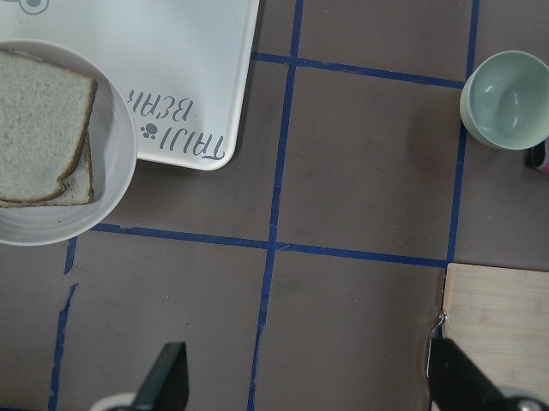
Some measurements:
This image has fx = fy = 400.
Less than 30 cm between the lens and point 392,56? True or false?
false
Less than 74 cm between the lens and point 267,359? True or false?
true
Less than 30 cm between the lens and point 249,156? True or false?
false
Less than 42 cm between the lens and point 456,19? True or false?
false
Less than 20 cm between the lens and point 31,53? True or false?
false
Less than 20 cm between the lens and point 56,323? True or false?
false
